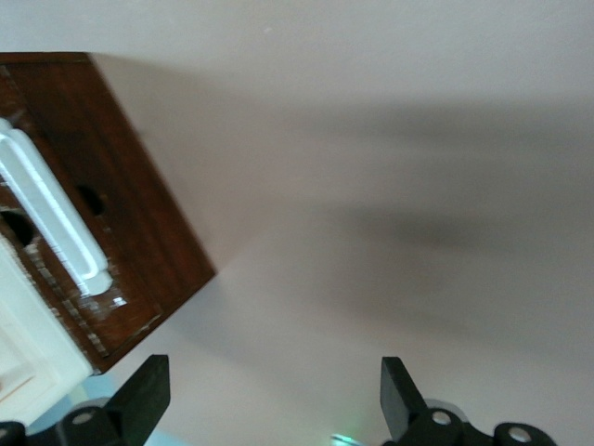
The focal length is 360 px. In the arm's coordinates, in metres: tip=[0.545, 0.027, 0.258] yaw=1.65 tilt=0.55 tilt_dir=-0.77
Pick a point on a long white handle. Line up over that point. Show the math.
Long white handle: pixel (28, 176)
Where the gripper would land: (390, 165)
Error right in the picture ≈ -0.326 m
Error up in the picture ≈ -0.002 m
Picture right, in the arm's axes = (cos(yaw), sin(yaw)) = (cos(1.65), sin(1.65)) = (-0.079, 0.997)
Picture up, in the arm's axes = (-sin(yaw), cos(yaw)) = (-0.997, -0.079)
Move = error right × picture right + error up × picture up = -0.326 × (-0.079, 0.997) + (-0.002) × (-0.997, -0.079) = (0.028, -0.325) m
Target = tip + move = (0.545, 0.027) + (0.028, -0.325) = (0.573, -0.298) m
Distance to move = √(0.028² + (-0.325)²) = 0.326 m
Lined up already (within 0.02 m)? 0.326 ≥ 0.02, so no
